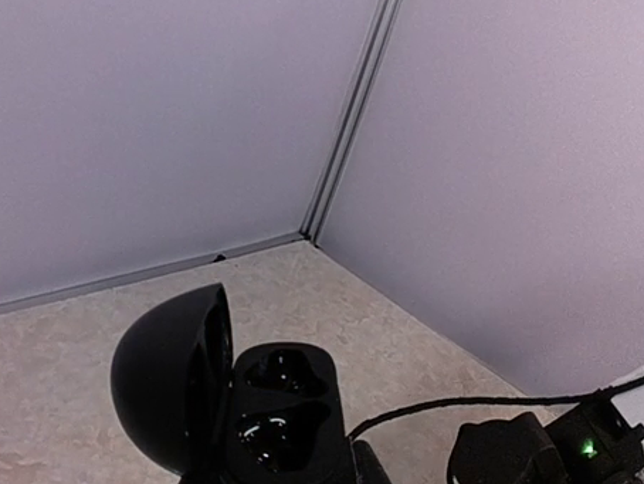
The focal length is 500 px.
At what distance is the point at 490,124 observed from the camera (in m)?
0.798

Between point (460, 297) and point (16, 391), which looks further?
point (460, 297)

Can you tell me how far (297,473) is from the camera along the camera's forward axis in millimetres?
74

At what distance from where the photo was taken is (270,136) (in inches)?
32.13

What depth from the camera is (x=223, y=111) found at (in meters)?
0.705

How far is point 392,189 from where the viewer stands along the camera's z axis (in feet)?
3.067

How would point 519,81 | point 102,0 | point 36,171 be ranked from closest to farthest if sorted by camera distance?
point 102,0
point 36,171
point 519,81

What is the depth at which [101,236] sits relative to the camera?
648 mm

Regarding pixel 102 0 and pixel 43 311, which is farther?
pixel 43 311

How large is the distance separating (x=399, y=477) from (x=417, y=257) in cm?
47.3

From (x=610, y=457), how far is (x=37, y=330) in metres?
0.597

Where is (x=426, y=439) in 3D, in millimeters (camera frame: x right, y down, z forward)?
(135, 250, 598)

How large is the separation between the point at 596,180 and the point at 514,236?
0.556 ft

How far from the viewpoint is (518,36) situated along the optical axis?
28.97 inches

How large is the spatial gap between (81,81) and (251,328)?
394 millimetres

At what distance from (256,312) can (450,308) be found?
380 mm

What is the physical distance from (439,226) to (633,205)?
34.8 centimetres

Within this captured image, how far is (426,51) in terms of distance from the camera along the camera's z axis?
839mm

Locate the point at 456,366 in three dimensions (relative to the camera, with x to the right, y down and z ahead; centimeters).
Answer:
(21.4, 19.8, 76.5)

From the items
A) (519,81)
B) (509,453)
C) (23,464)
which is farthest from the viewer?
(519,81)

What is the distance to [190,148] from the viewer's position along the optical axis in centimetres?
69.3

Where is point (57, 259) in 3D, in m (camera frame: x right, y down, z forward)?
(-0.351, 0.026, 0.604)

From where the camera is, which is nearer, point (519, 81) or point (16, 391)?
point (16, 391)
